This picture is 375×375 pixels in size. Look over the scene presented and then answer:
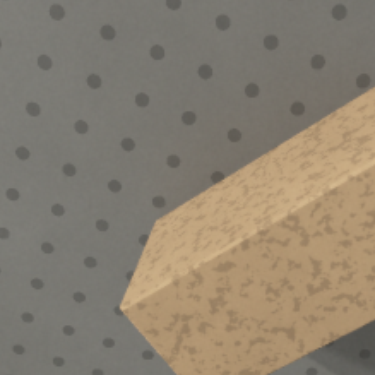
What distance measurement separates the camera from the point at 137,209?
0.620 ft

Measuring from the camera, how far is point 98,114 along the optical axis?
178mm

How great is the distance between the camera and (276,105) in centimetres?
17.0

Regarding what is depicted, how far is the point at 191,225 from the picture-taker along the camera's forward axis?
159 mm

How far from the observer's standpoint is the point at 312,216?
121mm

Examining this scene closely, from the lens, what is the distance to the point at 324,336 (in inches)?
5.22

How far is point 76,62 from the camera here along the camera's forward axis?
173 millimetres
